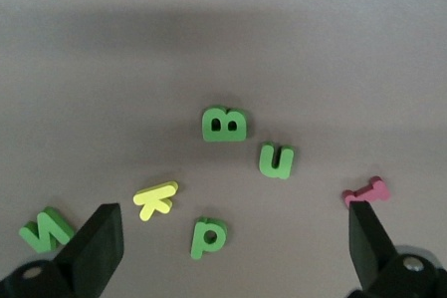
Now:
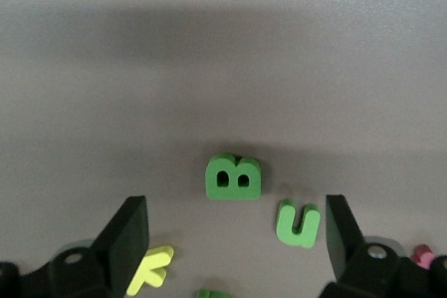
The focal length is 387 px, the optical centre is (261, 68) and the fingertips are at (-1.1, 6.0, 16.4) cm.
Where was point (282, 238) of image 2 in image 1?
[263, 172]
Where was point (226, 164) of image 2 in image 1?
[218, 112]
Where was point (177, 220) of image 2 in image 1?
[180, 160]
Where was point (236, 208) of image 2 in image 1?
[226, 148]
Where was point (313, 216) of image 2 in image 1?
[287, 154]
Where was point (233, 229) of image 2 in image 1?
[225, 166]
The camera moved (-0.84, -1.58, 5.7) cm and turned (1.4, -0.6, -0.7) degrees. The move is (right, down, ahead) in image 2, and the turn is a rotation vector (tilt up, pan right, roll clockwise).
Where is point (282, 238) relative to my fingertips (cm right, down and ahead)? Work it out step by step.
Same point in image 1: (263, 172)
Lens distortion: small
Corrected for the turn = (263, 172) rotated by (-1.4, 0.6, 0.7) degrees = (266, 182)
Disparity in y = 182 - 238 = -56 px
Pixels from centre = 182 - 68 = 114 px
Depth = (focal length * move down - pixels from centre * move ahead) / disparity = (387 * (-1.58) - 114 * 5.7) / (-56) = (-611.46 - 649.8) / (-56) = -1261.26 / (-56) = 22.5 cm
Right of the camera = (x - centre x) * depth / focal length = (282 - 261) * 22.5 / 387 = 1.2 cm
Down from the camera = (y - centre y) * depth / focal length = (238 - 68) * 22.5 / 387 = 9.9 cm
From the fingertips = (right, down, depth) - fingertips = (1.2, 9.9, 22.5) - (-1.1, 6.0, 16.4) = (2.3, 3.9, 6.1) cm
Between the fingers? no
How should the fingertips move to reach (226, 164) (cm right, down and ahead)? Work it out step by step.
Same point in image 1: (218, 112)
Lens distortion: small
Corrected for the turn = (218, 112) rotated by (-1.4, 0.6, 0.7) degrees = (221, 121)
Disparity in y = 121 - 164 = -43 px
Pixels from centre = 121 - 68 = 53 px
Depth = (focal length * move down - pixels from centre * move ahead) / disparity = (387 * (-1.58) - 53 * 5.7) / (-43) = (-611.46 - 302.1) / (-43) = -913.56 / (-43) = 21.2 cm
Right of the camera = (x - centre x) * depth / focal length = (226 - 261) * 21.2 / 387 = -1.9 cm
Down from the camera = (y - centre y) * depth / focal length = (164 - 68) * 21.2 / 387 = 5.3 cm
From the fingertips = (right, down, depth) - fingertips = (-1.9, 5.3, 21.2) - (-1.1, 6.0, 16.4) = (-0.8, -0.7, 4.8) cm
Between the fingers? no
